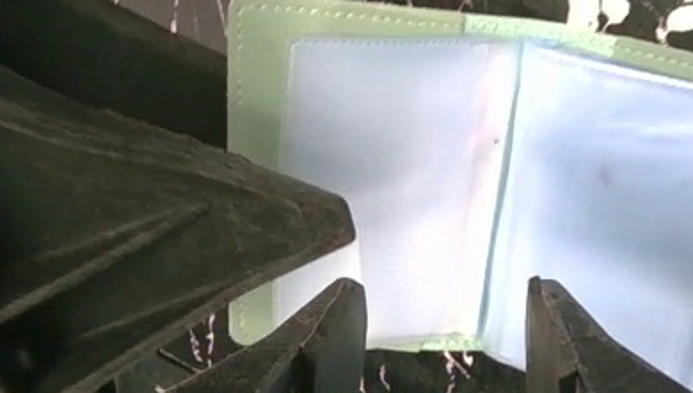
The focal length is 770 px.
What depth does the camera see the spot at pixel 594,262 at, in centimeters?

20.2 centimeters, roughly.

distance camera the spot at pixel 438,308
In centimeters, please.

Maybe 23.0 centimeters.

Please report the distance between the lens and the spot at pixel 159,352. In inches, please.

14.6 inches, roughly.

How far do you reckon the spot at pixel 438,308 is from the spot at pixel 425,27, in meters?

Close to 0.084 meters.

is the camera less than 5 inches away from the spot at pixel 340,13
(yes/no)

No

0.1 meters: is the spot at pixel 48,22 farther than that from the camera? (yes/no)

Yes

